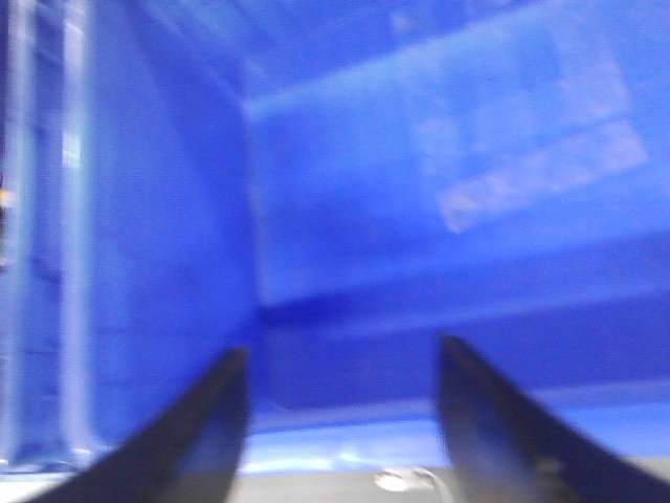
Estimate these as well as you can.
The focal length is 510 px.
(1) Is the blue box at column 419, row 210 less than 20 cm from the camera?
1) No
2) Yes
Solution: 1) No
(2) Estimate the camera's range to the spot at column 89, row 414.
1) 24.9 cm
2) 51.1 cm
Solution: 1) 24.9 cm
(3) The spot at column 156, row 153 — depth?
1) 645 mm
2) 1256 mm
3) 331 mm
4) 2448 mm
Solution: 3) 331 mm
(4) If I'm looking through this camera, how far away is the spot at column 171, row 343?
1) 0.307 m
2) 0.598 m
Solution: 1) 0.307 m
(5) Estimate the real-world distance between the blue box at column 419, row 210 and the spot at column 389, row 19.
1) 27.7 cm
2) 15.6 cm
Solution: 2) 15.6 cm
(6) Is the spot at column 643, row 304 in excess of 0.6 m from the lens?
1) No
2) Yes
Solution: 1) No
